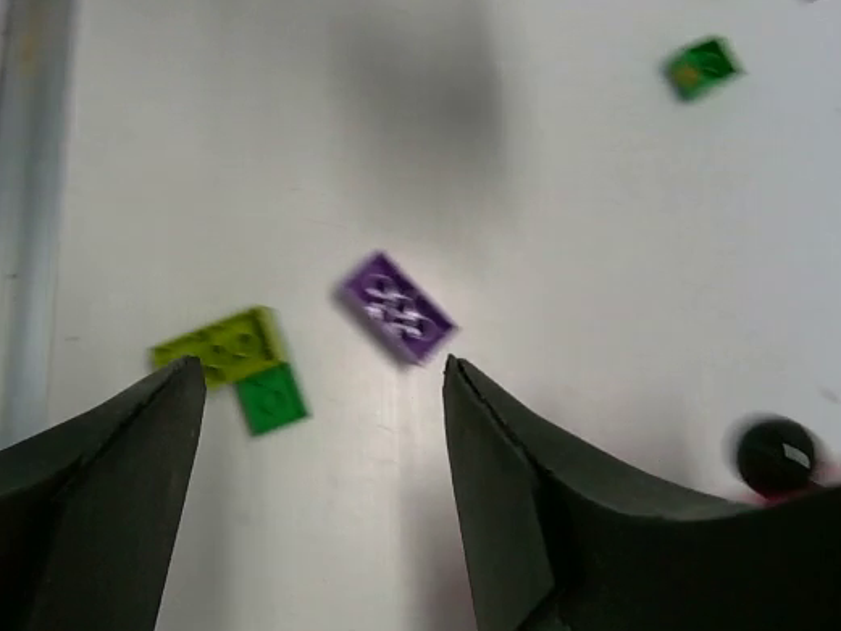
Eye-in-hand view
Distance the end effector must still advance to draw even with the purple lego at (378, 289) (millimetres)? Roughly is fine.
About 151 mm along the axis.
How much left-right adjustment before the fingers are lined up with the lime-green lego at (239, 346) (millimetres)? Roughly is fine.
Around 52 mm left.
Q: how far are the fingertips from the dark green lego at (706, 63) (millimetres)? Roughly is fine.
The gap is 410 mm.
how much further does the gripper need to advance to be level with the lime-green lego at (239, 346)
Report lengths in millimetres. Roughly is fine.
That'd be 112 mm.
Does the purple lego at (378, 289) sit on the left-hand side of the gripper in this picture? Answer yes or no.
no
